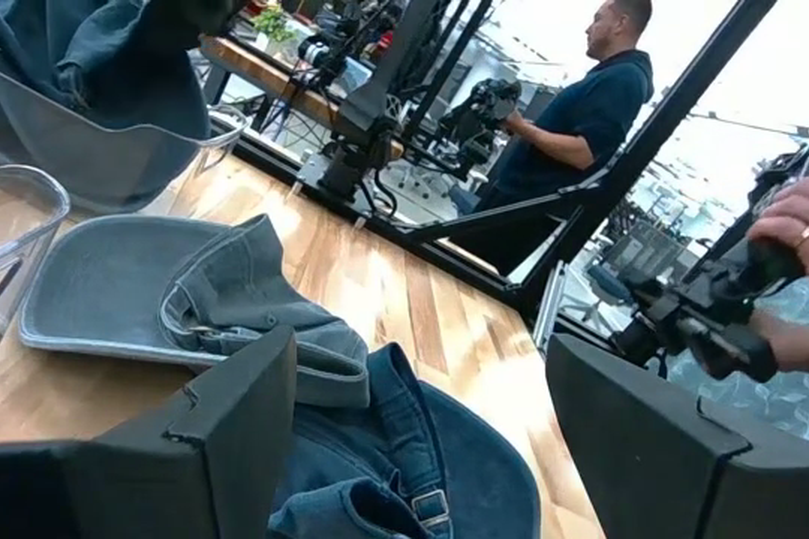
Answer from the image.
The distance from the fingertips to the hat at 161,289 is 28.7 centimeters.
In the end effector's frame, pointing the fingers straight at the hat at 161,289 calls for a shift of 17.5 centimeters left and 7.0 centimeters down.
